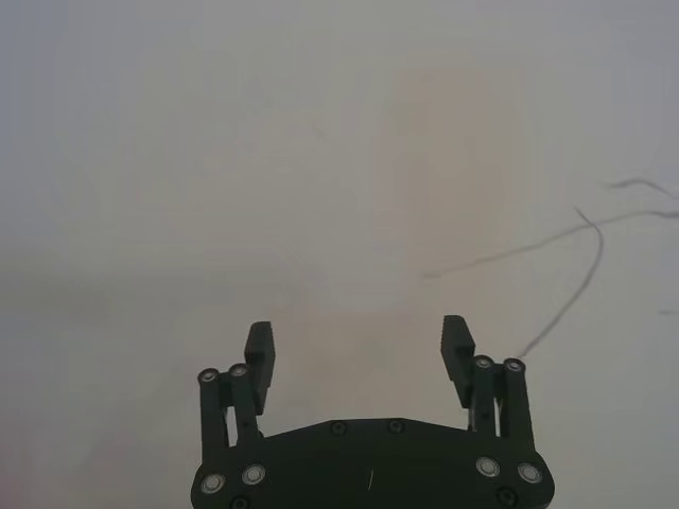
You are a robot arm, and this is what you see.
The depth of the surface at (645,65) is one hundred seventy-seven millimetres.
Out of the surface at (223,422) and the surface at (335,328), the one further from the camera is the surface at (335,328).
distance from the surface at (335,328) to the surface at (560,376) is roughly one hundred twenty-four millimetres
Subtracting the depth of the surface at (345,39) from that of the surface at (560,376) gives forty-eight millimetres.
